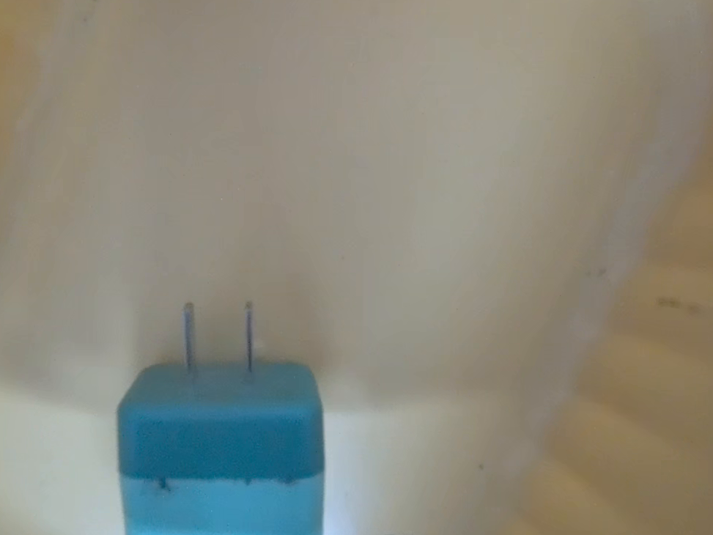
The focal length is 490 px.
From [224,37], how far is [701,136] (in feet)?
0.33

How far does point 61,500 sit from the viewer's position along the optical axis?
10.9cm

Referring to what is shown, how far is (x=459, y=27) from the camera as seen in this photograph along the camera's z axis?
11.5 centimetres

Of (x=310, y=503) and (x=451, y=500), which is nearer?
(x=310, y=503)

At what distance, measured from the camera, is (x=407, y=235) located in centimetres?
11.8

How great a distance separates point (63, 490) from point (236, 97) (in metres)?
0.10

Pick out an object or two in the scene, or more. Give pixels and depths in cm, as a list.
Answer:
- teal plug [222,460]: 8.9 cm
- yellow bin [295,79]: 10.8 cm

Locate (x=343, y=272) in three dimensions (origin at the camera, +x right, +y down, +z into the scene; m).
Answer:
(-0.004, 0.001, 0.116)

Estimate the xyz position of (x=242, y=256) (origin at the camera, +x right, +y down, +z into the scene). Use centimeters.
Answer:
(-2.7, -0.2, 11.0)

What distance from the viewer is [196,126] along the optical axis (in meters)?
0.10

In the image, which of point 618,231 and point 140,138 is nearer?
point 140,138

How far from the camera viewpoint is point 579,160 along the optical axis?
12.3cm

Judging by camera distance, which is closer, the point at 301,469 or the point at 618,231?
the point at 301,469

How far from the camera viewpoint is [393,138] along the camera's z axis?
11.4 cm

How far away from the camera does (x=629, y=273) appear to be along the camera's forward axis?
0.414 feet

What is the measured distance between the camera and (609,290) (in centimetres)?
12.7

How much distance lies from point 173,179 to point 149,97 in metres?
0.02

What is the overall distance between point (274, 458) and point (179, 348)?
3.6 cm
